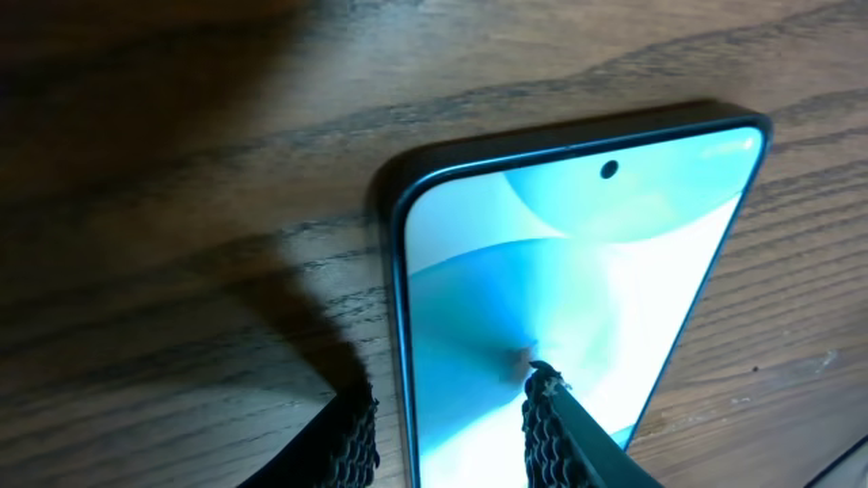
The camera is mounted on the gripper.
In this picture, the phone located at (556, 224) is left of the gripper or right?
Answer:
right
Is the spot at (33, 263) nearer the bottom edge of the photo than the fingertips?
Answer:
no
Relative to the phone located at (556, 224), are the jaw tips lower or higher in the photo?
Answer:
lower
